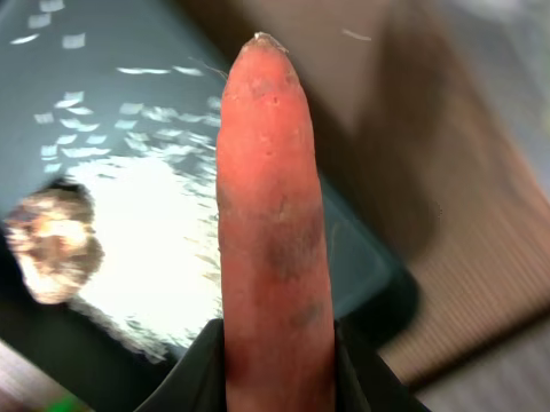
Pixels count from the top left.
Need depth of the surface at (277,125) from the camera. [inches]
About 3.2 inches
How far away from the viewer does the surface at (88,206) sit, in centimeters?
About 20.9 centimeters
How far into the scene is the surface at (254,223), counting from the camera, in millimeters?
About 80 millimeters
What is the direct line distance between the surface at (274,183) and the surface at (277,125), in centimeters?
About 1.3 centimeters
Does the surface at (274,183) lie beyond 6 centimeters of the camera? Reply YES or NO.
YES
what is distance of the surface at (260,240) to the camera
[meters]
About 0.080 meters
